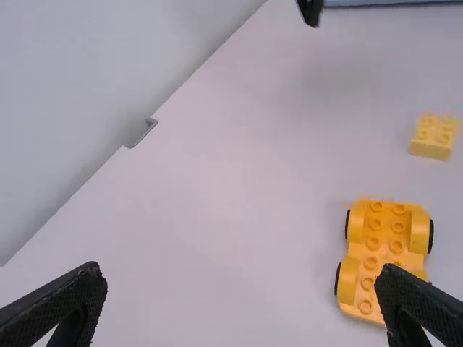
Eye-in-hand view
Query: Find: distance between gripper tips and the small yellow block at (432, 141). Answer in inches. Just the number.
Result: 9.6
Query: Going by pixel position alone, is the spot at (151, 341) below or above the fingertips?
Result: below
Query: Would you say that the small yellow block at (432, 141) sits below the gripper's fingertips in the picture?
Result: no
